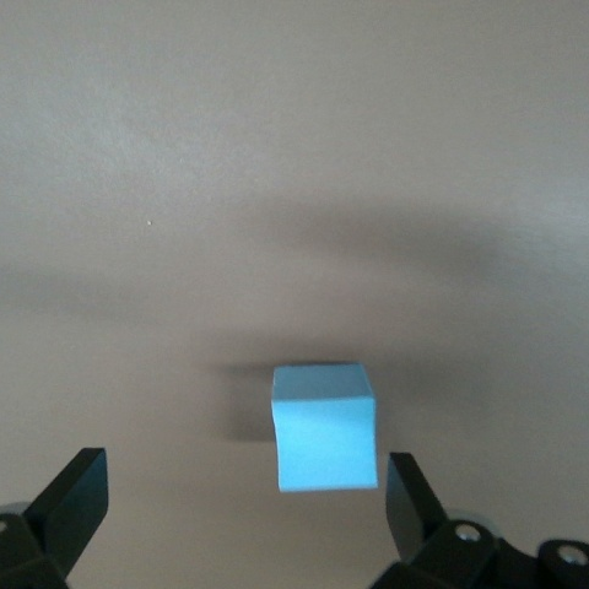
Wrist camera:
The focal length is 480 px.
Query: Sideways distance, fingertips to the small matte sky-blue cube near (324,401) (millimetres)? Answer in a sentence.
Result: Seen from the wrist camera, the small matte sky-blue cube near (324,401) is offset from the fingertips by 38 mm to the right.
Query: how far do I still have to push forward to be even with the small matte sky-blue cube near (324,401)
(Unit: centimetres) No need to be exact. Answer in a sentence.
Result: In the gripper's forward direction, the gap from the tips to the small matte sky-blue cube near (324,401) measures 12 cm.
